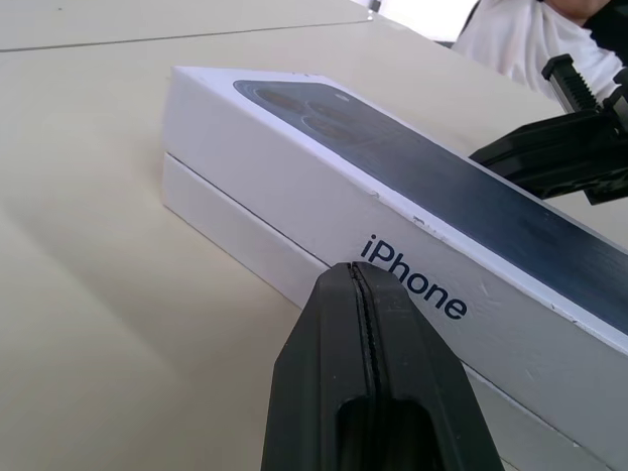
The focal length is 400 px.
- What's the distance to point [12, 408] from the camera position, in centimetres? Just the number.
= 8.2
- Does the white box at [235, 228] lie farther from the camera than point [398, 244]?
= yes
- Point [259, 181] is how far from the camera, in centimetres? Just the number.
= 10.9
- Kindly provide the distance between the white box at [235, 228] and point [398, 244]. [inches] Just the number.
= 2.1
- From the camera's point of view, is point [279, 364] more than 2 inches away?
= yes
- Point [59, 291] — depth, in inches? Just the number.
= 4.1
